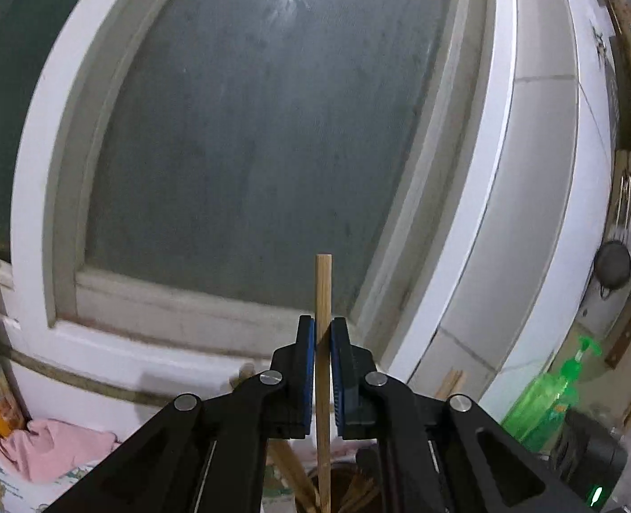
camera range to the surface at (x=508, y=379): 0.219 m
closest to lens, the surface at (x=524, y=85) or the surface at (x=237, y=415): the surface at (x=237, y=415)
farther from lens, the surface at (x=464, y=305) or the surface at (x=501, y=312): the surface at (x=464, y=305)
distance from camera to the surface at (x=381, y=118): 0.235 m
